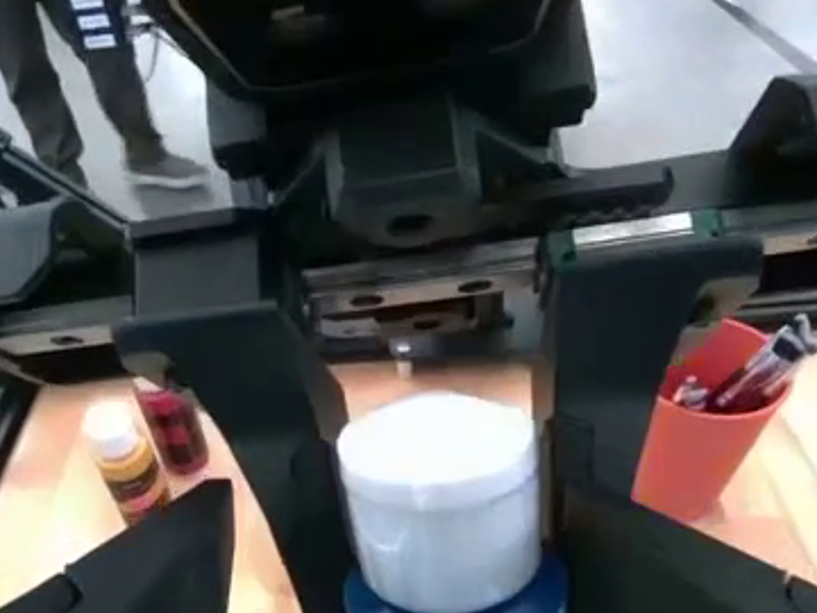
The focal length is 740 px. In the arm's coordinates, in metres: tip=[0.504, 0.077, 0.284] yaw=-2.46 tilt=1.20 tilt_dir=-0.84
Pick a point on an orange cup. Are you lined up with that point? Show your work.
Orange cup: at (700, 441)
Spot straight below the gripper: (408, 512)
Offset right in the image ≈ 0.153 m
Offset up in the image ≈ 0.197 m
Image right, in the arm's axes = (cos(yaw), sin(yaw)) = (cos(-2.46), sin(-2.46)) = (-0.777, -0.630)
Image up, in the arm's axes = (-sin(yaw), cos(yaw)) = (0.630, -0.777)
Move = offset right · image right + offset up · image up = 0.153 · (-0.777, -0.630) + 0.197 · (0.630, -0.777) = (0.005, -0.249) m
New position = tip + move = (0.504, 0.077) + (0.005, -0.249) = (0.509, -0.172) m
Length of the move = √(0.005² + (-0.249)²) = 0.249 m
Lined up (within 0.02 m)? 0.249 ≥ 0.02, so no
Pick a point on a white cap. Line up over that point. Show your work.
White cap: at (110, 434)
Spot straight below the gripper: (408, 512)
Offset right in the image ≈ -0.166 m
Offset up in the image ≈ 0.226 m
Image right, in the arm's axes = (cos(yaw), sin(yaw)) = (cos(-2.46), sin(-2.46)) = (-0.777, -0.630)
Image up, in the arm's axes = (-sin(yaw), cos(yaw)) = (0.630, -0.777)
Move = offset right · image right + offset up · image up = -0.166 · (-0.777, -0.630) + 0.226 · (0.630, -0.777) = (0.271, -0.071) m
New position = tip + move = (0.504, 0.077) + (0.271, -0.071) = (0.775, 0.006) m
Length of the move = √(0.271² + (-0.071)²) = 0.280 m
Lined up before the move (within 0.02 m)? 0.280 ≥ 0.02, so no
